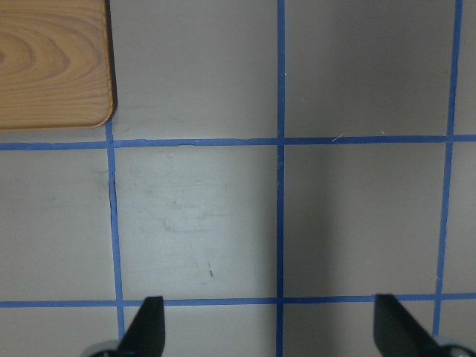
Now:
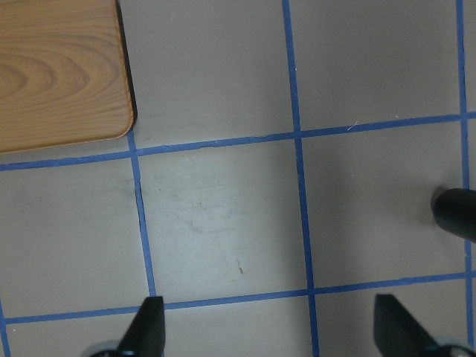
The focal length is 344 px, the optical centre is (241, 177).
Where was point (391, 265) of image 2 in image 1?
[362, 281]
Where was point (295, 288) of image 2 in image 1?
[264, 296]
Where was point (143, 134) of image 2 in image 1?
[121, 126]
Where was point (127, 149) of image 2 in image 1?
[104, 139]
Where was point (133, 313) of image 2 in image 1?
[97, 307]
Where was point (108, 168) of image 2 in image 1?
[83, 157]
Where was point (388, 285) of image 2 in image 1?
[358, 301]
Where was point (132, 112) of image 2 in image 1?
[111, 102]
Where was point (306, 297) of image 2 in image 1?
[275, 305]
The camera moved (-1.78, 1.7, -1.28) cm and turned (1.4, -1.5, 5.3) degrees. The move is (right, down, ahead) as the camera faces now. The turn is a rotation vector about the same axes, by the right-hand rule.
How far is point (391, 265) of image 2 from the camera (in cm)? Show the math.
Same point in image 1: (362, 281)
Lens distortion: small
With the camera's turn undone = (362, 281) rotated by (-1.4, 1.5, -5.3) degrees = (383, 279)
Disparity in y = 279 − 265 = 14 px
Pixels from centre = 279 − 177 = 102 px
Depth = (focal length × move down − pixels from centre × move ahead) / disparity = (344 × 1.7 − 102 × (-1.28)) / 14 = (584.8 − (-130.56)) / 14 = 715.36 / 14 = 51.1 cm
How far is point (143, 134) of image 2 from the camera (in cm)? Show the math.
Same point in image 1: (121, 126)
Lens distortion: small
With the camera's turn undone = (121, 126) rotated by (-1.4, 1.5, -5.3) degrees = (128, 146)
Disparity in x = 128 − 143 = -15 px
Pixels from centre = 128 − 241 = -113 px
Depth = (focal length × move right − pixels from centre × move ahead) / disparity = (344 × (-1.78) − (-113) × (-1.28)) / (-15) = (-612.32 − 144.64) / (-15) = -756.96 / (-15) = 50.5 cm
